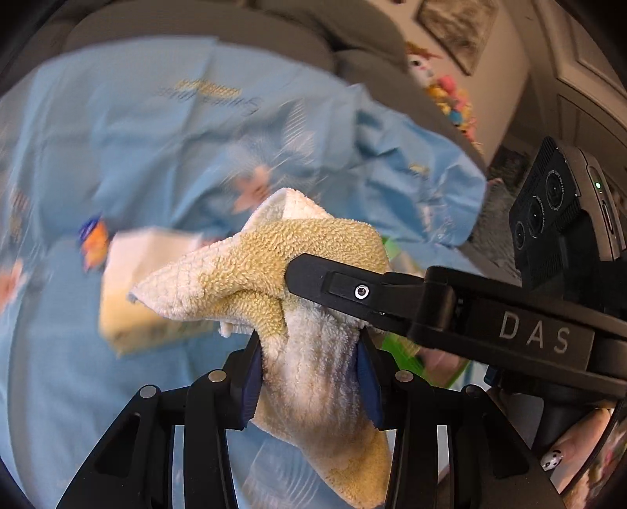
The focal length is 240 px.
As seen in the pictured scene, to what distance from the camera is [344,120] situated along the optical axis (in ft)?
1.28

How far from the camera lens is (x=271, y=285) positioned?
0.10 metres

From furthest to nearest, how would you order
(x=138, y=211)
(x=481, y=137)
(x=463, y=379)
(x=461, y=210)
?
(x=481, y=137) > (x=461, y=210) > (x=463, y=379) > (x=138, y=211)

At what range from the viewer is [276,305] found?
10.1cm

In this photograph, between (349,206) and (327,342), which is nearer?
(327,342)

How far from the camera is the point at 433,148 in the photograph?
0.62 m

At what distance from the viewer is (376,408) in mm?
67

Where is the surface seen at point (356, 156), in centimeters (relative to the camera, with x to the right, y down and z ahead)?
(10.1, -24.8, 49.2)

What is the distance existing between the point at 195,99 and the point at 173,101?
3.3 centimetres

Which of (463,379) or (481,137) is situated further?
(481,137)

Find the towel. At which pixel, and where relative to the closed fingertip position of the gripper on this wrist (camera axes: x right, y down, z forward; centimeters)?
(313,238), offset (0.1, -4.8, -2.4)

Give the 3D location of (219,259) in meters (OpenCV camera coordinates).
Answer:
(-0.038, -0.004, 0.095)

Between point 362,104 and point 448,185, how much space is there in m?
0.40

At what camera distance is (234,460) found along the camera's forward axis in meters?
0.15

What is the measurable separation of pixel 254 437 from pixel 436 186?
2.386 feet

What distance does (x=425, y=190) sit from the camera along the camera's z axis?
60.1 cm

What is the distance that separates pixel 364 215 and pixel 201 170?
0.39 meters

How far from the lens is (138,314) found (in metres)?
0.18

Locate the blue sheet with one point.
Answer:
(78, 372)

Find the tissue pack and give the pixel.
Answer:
[129, 298]
